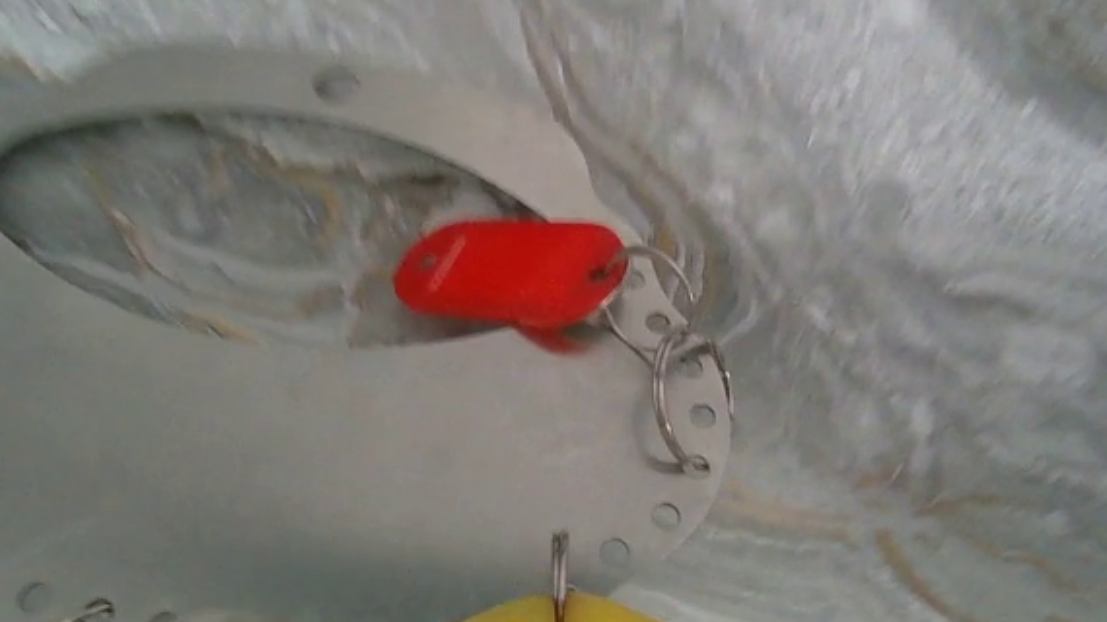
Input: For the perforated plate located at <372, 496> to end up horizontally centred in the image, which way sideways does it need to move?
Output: Right
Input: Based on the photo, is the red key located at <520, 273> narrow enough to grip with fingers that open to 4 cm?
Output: Yep
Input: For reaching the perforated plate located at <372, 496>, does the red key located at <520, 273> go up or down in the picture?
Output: Down
